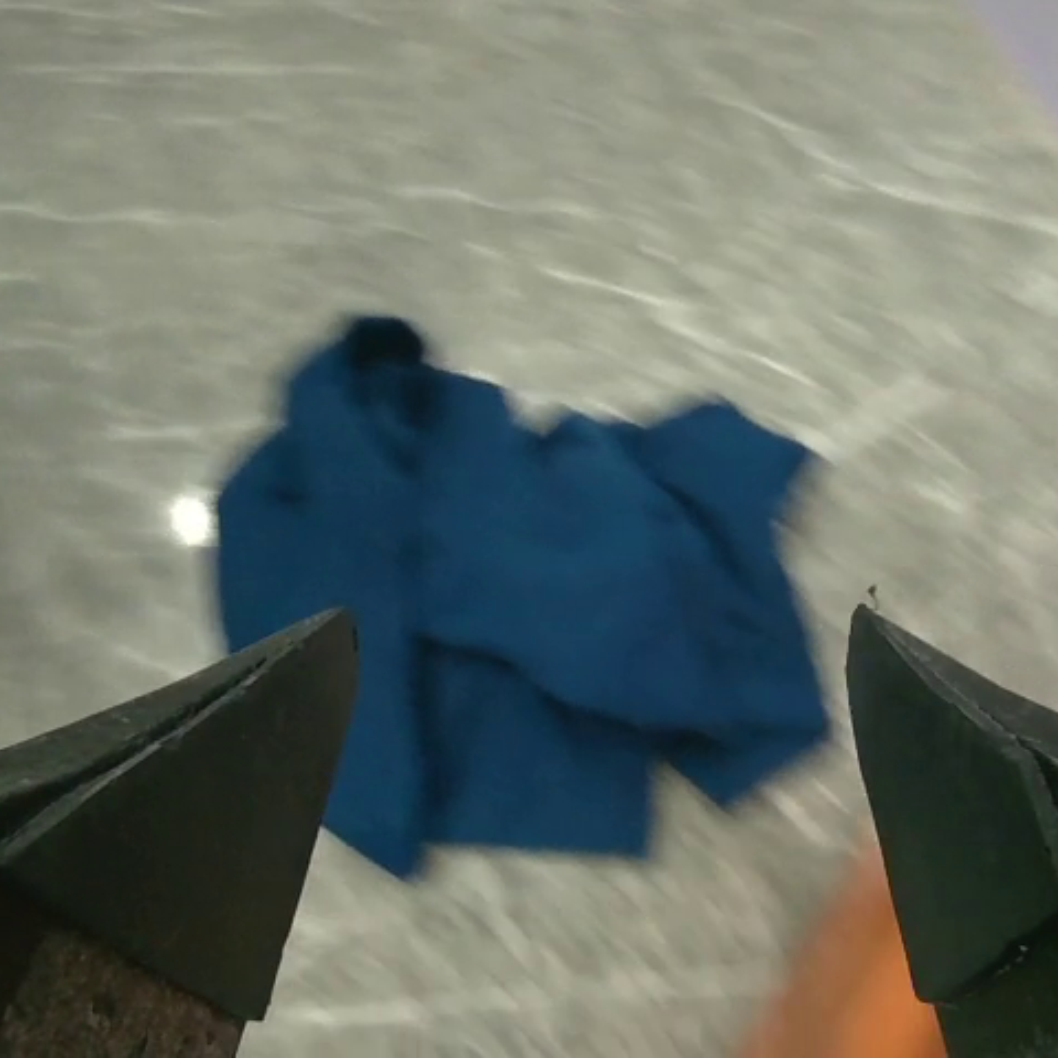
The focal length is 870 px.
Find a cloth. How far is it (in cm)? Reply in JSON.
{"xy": [569, 594], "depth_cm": 35.7}
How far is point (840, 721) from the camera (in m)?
0.428
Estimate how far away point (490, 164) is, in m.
0.509
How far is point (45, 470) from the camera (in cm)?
43.8
